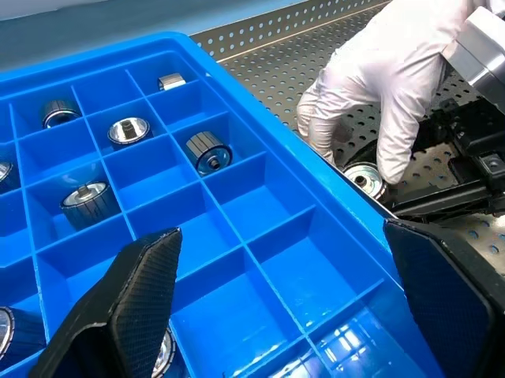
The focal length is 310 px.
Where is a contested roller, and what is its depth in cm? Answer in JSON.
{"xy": [365, 176], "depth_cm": 23.5}
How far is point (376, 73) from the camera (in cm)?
20.7
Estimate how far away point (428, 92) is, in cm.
19.6
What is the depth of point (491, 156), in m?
0.186
